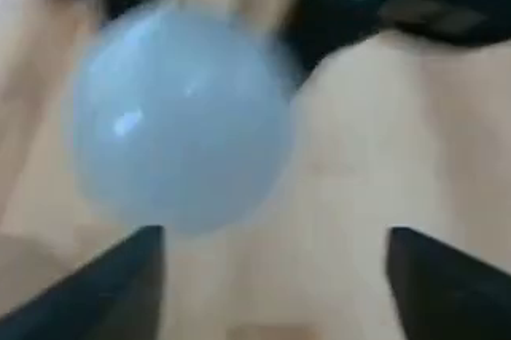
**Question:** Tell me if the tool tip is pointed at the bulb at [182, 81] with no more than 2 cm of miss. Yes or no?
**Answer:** no

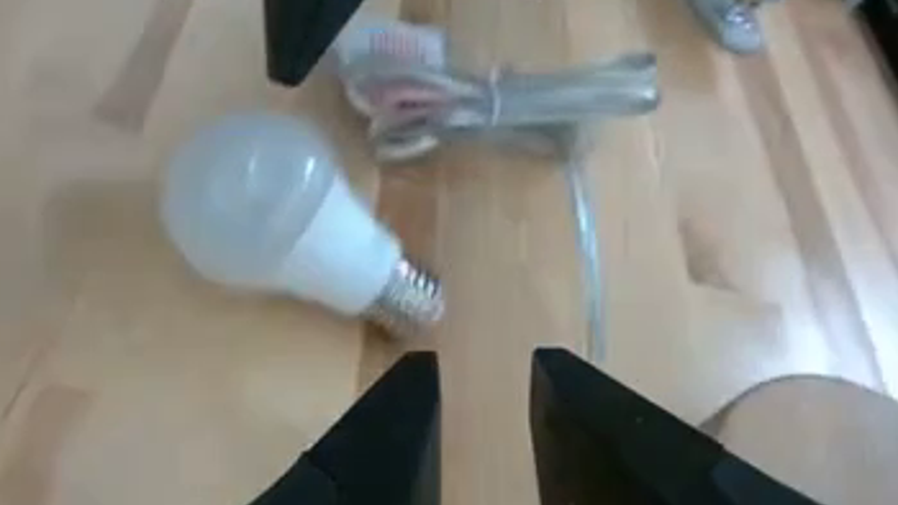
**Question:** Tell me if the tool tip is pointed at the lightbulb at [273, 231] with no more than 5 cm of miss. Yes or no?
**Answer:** no

